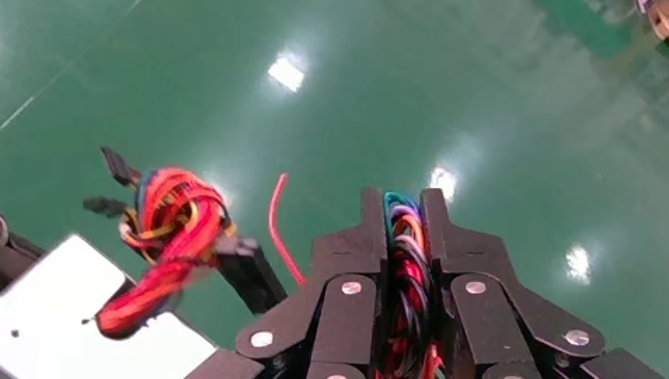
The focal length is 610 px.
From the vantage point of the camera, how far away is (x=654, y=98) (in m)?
3.95

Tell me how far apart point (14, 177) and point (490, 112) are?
74.46 inches

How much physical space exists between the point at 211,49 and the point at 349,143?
0.52 m

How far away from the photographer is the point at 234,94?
1.84 metres

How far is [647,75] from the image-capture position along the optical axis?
4173 mm

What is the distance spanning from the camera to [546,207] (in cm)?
246.1

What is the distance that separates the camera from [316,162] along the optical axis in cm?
186.6

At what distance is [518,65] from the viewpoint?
306.1 centimetres

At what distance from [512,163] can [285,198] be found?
3.857ft

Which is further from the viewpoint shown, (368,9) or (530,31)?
(530,31)

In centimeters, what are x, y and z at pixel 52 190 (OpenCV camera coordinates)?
(-61.3, 0.2, 135.9)

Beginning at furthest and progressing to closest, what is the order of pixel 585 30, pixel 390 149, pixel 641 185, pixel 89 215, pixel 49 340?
pixel 585 30 > pixel 641 185 > pixel 390 149 > pixel 89 215 > pixel 49 340

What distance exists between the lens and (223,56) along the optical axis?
6.266 ft

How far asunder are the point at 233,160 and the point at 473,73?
1448 mm

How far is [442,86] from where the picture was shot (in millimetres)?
2526

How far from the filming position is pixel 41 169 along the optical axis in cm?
137.2

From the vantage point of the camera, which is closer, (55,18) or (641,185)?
(55,18)

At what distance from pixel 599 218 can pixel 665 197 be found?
76.7 centimetres

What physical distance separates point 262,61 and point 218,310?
0.92 meters

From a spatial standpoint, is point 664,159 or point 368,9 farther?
point 664,159

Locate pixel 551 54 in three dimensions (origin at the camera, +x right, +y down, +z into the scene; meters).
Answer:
(1.225, -0.761, 3.394)

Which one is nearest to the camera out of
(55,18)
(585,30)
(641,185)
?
(55,18)

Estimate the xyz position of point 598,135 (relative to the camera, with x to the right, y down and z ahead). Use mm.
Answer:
(1377, -281, 3127)
